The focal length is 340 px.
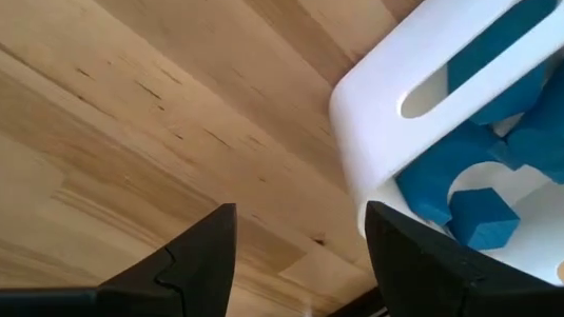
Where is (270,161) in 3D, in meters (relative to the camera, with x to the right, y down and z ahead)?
(-0.007, 0.002, 0.213)

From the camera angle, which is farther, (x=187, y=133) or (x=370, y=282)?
(x=370, y=282)

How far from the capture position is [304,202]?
241 millimetres

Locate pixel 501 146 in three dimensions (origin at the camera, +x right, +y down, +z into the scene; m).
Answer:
(0.113, -0.006, 0.179)

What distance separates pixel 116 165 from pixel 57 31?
0.255 feet

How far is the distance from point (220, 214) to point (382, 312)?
27.2cm

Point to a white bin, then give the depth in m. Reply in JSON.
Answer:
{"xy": [382, 104], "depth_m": 0.140}

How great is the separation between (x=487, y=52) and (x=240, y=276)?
23.1 cm

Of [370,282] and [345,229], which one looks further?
[370,282]

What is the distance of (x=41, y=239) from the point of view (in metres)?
0.221

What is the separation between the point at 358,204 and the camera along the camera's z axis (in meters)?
0.125

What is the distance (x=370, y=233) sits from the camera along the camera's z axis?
0.100 meters

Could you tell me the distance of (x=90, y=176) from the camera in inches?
7.74

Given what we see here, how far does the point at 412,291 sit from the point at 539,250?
21.9 cm

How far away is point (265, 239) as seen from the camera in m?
0.258

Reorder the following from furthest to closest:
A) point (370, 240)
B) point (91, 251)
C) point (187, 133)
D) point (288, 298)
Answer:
point (288, 298) > point (91, 251) > point (187, 133) > point (370, 240)

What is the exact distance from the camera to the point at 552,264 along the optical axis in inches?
8.97

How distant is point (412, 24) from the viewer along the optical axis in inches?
6.24
